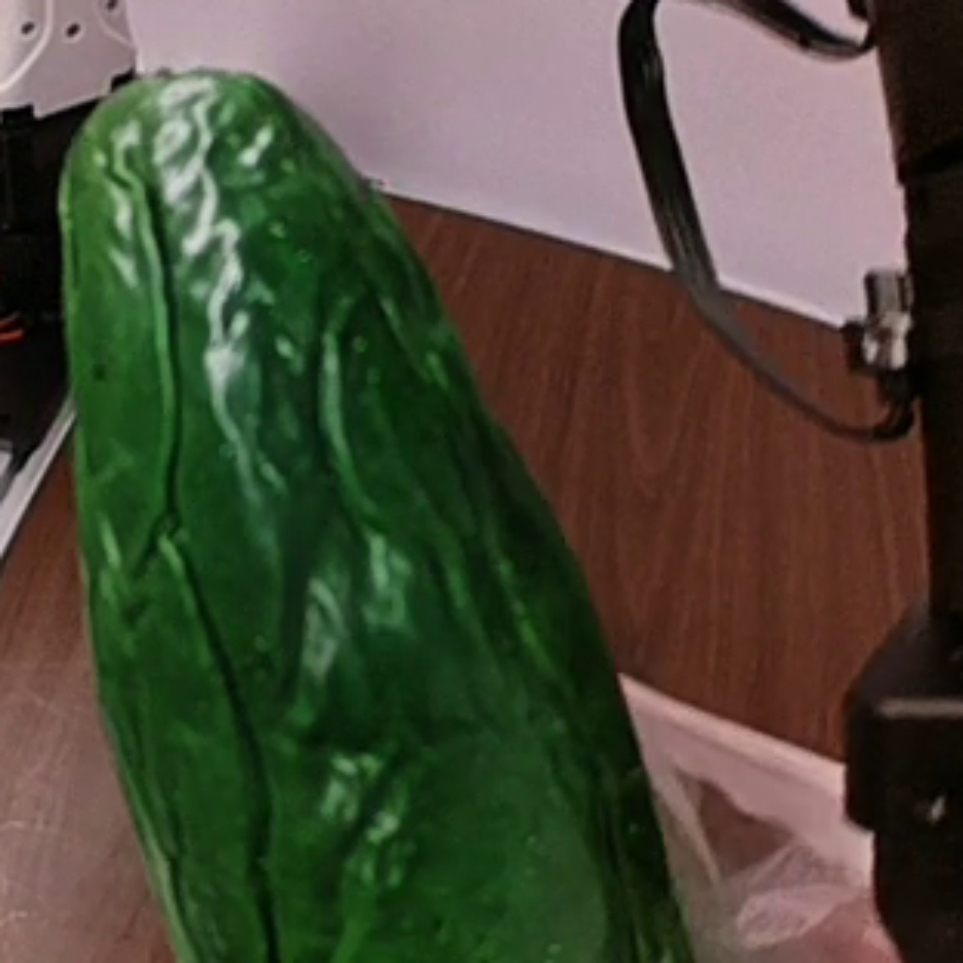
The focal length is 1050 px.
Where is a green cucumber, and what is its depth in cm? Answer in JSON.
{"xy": [375, 723], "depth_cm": 6.2}
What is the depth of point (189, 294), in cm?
6.2
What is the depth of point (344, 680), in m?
0.06
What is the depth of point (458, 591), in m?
0.07
